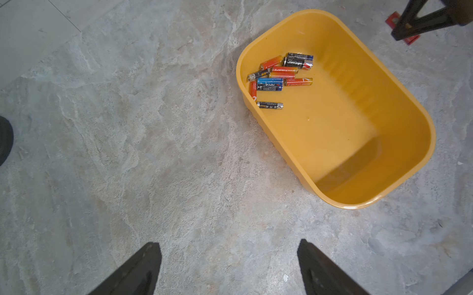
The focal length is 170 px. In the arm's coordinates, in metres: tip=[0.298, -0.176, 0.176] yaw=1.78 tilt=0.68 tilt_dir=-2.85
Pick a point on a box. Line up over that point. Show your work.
Box: pixel (345, 122)
Spot straight below the gripper: (238, 211)
Offset right in the image ~ 0.171 m
Offset up in the image ~ 0.127 m
Image right, in the arm's axes = (cos(yaw), sin(yaw)) = (cos(1.78), sin(1.78)) = (-0.208, 0.978)
Image up, in the arm's axes = (-sin(yaw), cos(yaw)) = (-0.978, -0.208)
Move = offset right * image right + offset up * image up = 0.171 * (-0.208, 0.978) + 0.127 * (-0.978, -0.208) = (-0.160, 0.141) m
Goal = tip + move = (0.298, -0.176) + (-0.160, 0.141) = (0.138, -0.035) m
Length of the move = sqrt((-0.160)**2 + 0.141**2) = 0.213 m
Lined up to begin with (within 0.02 m)? 0.213 >= 0.02, so no
